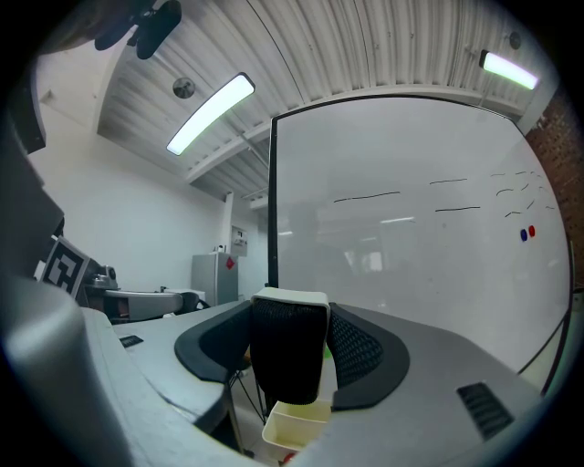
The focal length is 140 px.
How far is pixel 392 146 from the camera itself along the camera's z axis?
24.4 centimetres

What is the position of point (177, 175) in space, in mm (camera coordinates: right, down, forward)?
(-2077, -1035, 1985)

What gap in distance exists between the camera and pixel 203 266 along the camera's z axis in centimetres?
192.9

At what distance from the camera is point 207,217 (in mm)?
2516

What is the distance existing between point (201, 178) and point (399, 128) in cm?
315.9

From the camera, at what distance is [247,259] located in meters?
3.10

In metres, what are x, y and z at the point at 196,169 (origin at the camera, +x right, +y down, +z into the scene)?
(-1.639, -1.092, 1.987)

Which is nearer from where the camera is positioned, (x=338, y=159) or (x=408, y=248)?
(x=408, y=248)

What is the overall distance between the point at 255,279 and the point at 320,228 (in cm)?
333.1

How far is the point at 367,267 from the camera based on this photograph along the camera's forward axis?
0.684 feet

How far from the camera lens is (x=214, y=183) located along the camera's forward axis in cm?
267.3

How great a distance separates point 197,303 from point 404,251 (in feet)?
2.80

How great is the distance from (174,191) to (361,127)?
2800 millimetres

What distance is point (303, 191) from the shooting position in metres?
0.28

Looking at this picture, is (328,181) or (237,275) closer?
(328,181)

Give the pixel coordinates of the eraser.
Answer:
[286, 351]

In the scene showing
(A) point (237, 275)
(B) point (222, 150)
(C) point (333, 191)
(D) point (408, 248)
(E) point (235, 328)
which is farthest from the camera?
(A) point (237, 275)

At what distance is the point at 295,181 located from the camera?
29.6 centimetres
